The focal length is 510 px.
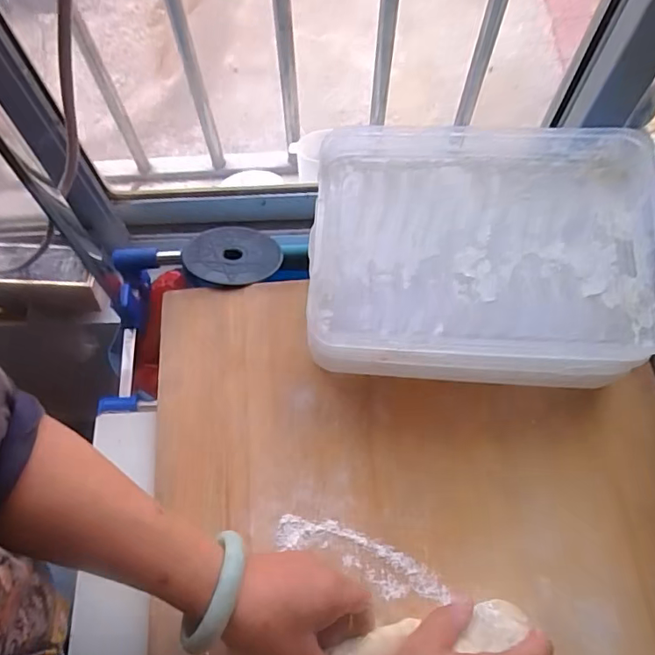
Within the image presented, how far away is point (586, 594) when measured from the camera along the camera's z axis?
1.306 ft

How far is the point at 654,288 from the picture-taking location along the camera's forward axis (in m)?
0.421

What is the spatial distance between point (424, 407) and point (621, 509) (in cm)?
17.8

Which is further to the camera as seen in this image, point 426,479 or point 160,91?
point 160,91

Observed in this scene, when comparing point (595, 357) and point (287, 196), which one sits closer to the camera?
point (595, 357)

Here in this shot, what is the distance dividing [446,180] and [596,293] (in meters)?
0.158

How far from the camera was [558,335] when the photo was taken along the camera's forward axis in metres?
0.426

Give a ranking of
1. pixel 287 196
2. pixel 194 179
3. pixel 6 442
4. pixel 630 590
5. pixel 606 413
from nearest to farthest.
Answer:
pixel 6 442 → pixel 630 590 → pixel 606 413 → pixel 287 196 → pixel 194 179

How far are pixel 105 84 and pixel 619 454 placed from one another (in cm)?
72.6

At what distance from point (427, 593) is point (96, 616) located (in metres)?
0.276

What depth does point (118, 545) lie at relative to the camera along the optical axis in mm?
278

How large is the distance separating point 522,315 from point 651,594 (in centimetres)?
23.7

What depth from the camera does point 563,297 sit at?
441 millimetres

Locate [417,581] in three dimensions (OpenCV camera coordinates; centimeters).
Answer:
(7.2, 20.4, 40.2)

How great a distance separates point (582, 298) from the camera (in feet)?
1.445

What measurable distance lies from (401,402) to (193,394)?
19.3 centimetres

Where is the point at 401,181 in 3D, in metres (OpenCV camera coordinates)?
(0.065, -0.130, 0.483)

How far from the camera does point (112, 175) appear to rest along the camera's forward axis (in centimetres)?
80.8

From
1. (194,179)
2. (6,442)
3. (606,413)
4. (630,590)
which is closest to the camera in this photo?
(6,442)

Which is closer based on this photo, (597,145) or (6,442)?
(6,442)

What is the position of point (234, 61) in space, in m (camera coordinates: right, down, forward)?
(-0.416, -1.162, 2.337)

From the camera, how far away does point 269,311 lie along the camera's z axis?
1.640 feet

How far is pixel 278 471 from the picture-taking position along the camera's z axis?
44.3cm
